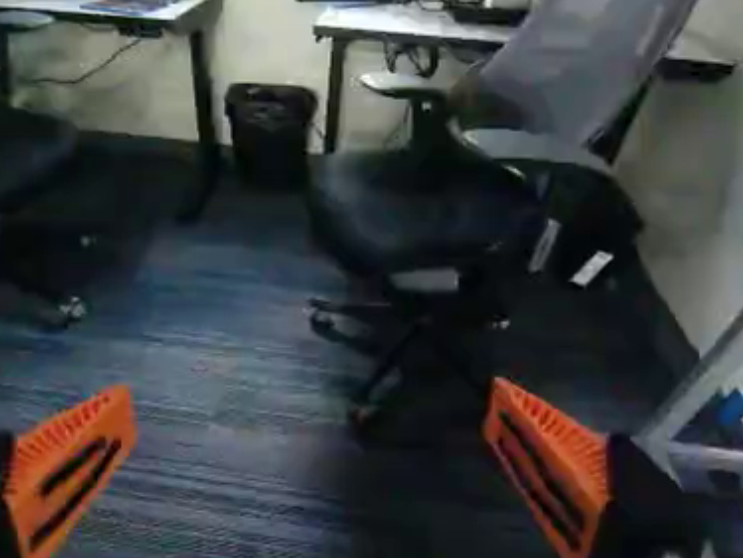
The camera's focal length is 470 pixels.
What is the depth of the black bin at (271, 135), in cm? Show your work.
True size ~ 43.7 cm
Edge pixels: (271, 84), (271, 189)
Size in pixels = 189 - 84 = 105 px
Depth = focal length * true size / size in pixels = 470 * 43.7 / 105 = 195.6 cm
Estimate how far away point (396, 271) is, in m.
0.94
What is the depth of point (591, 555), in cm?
11.8
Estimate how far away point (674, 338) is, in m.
1.45
